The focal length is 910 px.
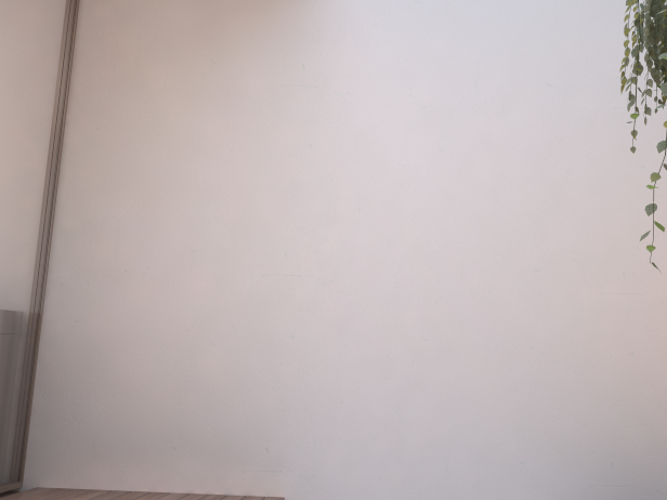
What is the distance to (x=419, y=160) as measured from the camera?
13.9 feet

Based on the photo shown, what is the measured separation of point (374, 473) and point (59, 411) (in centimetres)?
141

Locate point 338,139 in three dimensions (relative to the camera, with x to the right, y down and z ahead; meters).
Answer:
(0.02, -0.51, 4.31)

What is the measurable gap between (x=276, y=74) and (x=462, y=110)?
88 cm

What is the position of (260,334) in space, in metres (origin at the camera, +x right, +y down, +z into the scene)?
(-0.30, 0.38, 4.26)

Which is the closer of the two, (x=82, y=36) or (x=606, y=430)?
(x=606, y=430)

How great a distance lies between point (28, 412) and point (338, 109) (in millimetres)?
1891

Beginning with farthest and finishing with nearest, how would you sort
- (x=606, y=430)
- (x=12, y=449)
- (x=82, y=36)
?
(x=82, y=36) → (x=12, y=449) → (x=606, y=430)

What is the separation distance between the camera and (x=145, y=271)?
437cm

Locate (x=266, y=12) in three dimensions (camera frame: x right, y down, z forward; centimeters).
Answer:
(-31, -110, 443)

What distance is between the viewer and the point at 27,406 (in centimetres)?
436

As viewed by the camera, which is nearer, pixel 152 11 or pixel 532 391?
pixel 532 391

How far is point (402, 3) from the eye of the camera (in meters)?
4.34

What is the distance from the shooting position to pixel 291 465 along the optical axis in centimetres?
417

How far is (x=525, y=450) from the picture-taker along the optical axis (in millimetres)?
4009

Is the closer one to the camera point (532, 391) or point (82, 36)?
point (532, 391)

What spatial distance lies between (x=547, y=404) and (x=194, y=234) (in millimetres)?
1787

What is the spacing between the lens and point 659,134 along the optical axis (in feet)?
13.4

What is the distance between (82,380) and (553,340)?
210 centimetres

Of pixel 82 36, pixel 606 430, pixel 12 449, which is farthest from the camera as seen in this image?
pixel 82 36

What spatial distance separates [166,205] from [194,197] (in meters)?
0.13

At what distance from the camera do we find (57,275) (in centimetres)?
443

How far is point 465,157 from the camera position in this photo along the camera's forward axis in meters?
4.21
